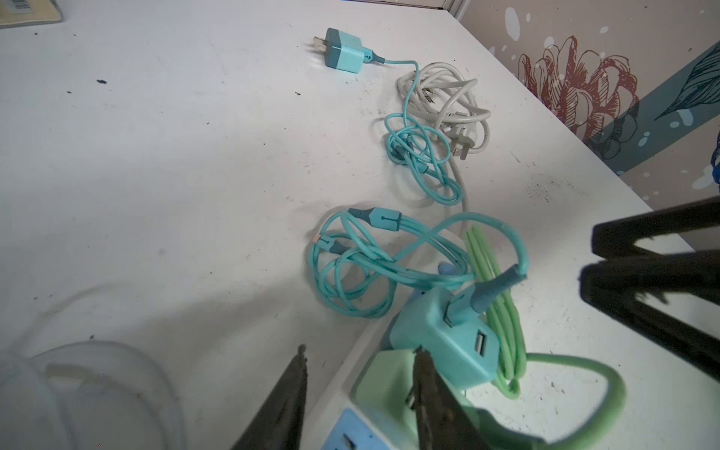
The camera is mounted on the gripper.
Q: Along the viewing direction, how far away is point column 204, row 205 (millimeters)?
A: 185 millimeters
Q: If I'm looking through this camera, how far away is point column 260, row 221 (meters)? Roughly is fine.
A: 0.19 meters
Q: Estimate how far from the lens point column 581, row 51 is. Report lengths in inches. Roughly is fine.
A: 19 inches
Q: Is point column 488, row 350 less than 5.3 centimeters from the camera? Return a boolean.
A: false
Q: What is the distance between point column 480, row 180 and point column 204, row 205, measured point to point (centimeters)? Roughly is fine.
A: 29 centimeters
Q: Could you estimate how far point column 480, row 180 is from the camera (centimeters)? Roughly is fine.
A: 31 centimeters
